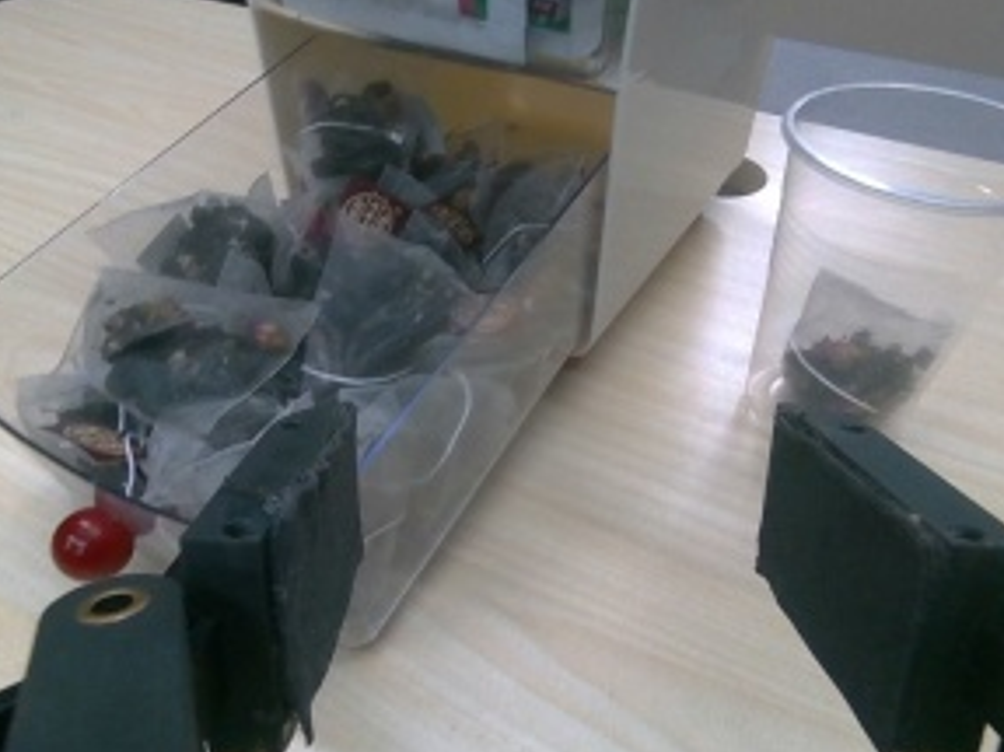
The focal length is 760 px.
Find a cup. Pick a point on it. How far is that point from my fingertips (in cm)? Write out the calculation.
Where the fingertips would meet: at (551, 460), depth ≈ 11.2 cm
Cup: at (928, 169), depth ≈ 21.2 cm
Forward = object depth − fingertip depth = 21.2 − 11.2 = 10.0 cm
Right of the fingertips ≈ 11.4 cm
Down from the fingertips ≈ -7.4 cm
Straight-line distance = √(forward² + right² + down²) = √(10.0² + 11.4² + (-7.4)²) = 16.9 cm
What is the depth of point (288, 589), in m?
0.072
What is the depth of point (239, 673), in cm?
7.2
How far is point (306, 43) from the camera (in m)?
0.229
